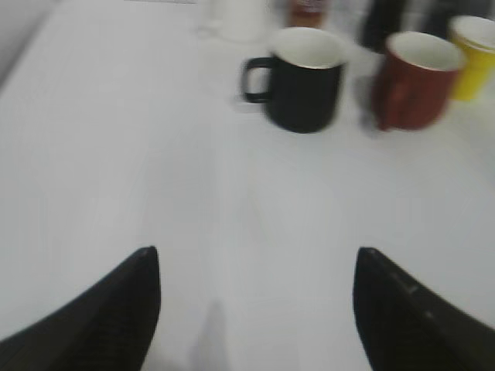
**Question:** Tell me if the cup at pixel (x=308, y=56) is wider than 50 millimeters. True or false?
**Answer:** True

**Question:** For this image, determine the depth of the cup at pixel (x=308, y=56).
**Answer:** From where the picture was taken, the cup at pixel (x=308, y=56) is about 43.7 centimeters away.

